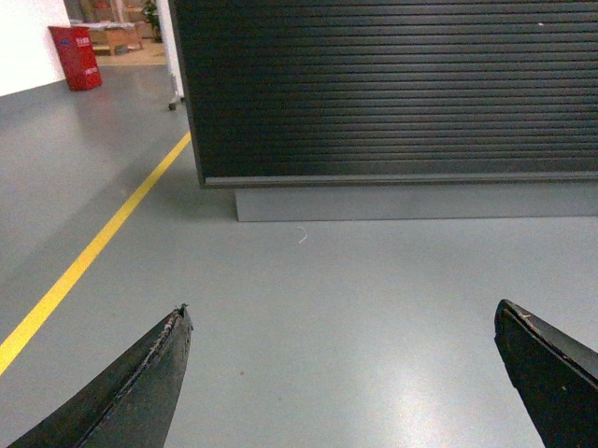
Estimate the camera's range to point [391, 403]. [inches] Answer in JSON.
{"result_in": 27.5}

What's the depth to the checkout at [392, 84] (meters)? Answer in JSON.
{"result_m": 1.009}

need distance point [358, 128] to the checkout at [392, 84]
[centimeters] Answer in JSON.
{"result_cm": 14.7}

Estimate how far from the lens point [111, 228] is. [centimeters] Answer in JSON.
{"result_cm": 123.3}

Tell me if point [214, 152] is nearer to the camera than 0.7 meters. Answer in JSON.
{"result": false}

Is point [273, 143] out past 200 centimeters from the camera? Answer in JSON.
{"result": false}

